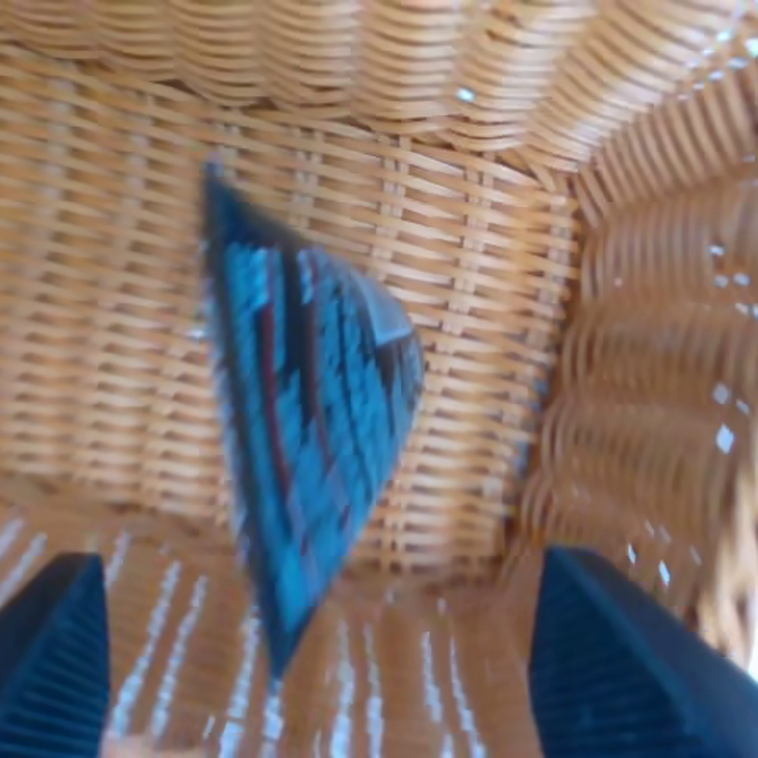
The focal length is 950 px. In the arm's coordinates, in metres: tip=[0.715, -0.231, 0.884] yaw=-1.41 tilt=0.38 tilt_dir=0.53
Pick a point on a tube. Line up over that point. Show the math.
Tube: at (310, 425)
Spot straight below the gripper: (364, 541)
Error right in the picture ≈ -0.008 m
Error up in the picture ≈ 0.023 m
Picture right, in the arm's axes = (cos(yaw), sin(yaw)) = (cos(-1.41), sin(-1.41)) = (0.160, -0.987)
Picture up, in the arm's axes = (-sin(yaw), cos(yaw)) = (0.987, 0.160)
Move = error right · picture right + error up · picture up = -0.008 · (0.160, -0.987) + 0.023 · (0.987, 0.160) = (0.021, 0.012) m
Goal = tip + move = (0.715, -0.231) + (0.021, 0.012) = (0.736, -0.219) m
Distance to move = √(0.021² + 0.012²) = 0.024 m
Lined up to begin with (within 0.02 m)? 0.024 ≥ 0.02, so no
